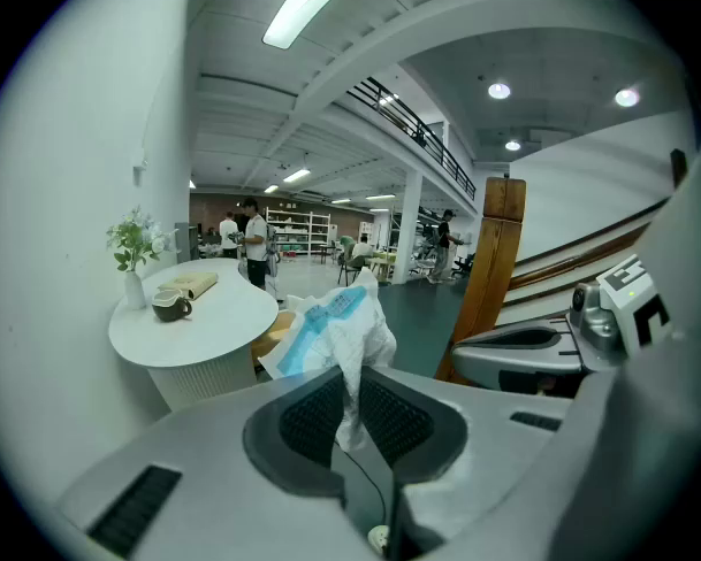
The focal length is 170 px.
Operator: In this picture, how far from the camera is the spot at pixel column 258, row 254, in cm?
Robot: 221.6
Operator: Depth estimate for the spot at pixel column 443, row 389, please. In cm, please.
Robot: 6.2
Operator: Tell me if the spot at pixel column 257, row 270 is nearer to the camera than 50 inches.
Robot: Nope.
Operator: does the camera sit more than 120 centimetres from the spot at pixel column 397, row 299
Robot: Yep.
